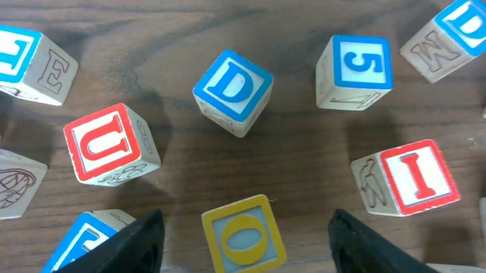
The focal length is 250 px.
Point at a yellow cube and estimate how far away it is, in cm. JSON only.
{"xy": [247, 249], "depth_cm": 10.3}
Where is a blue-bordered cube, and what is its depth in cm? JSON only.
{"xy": [353, 69], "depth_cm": 12.5}
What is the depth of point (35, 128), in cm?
14.5
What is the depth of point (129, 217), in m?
0.130
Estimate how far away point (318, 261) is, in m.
0.130
